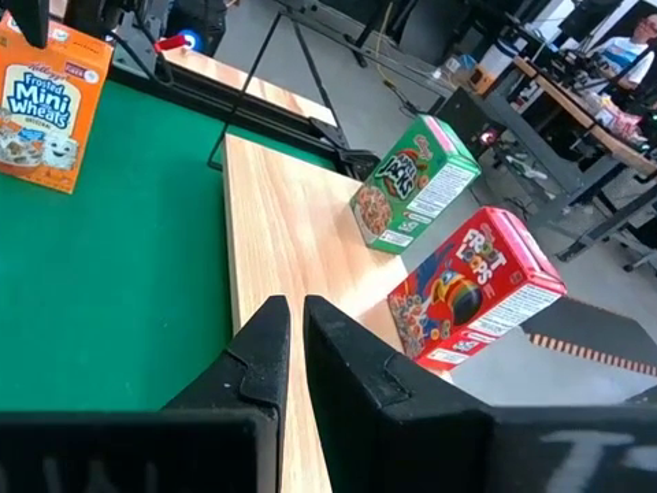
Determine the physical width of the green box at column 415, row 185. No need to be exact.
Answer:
Approx. 82 mm
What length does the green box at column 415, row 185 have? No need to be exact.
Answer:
Approx. 125 mm
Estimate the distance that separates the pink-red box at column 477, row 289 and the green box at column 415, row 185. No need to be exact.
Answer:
Approx. 121 mm
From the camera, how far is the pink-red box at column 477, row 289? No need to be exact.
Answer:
Approx. 326 mm
